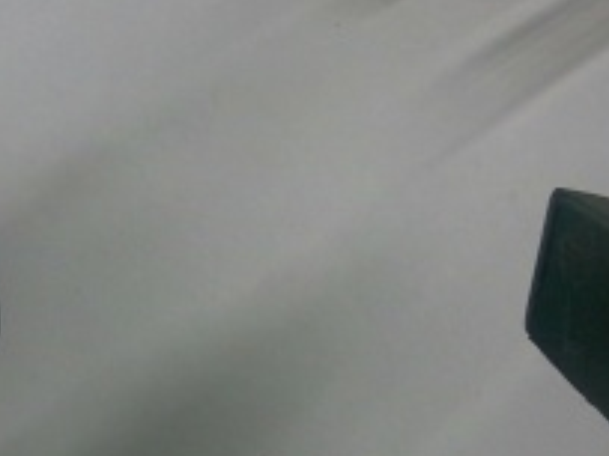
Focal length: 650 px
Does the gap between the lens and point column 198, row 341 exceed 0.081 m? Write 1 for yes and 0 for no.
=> 1
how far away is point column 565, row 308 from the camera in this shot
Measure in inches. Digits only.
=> 3.8
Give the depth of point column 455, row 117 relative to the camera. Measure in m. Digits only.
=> 0.172
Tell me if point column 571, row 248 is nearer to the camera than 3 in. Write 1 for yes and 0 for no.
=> 0
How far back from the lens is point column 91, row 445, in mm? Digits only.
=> 125
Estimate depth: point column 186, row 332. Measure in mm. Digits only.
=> 137
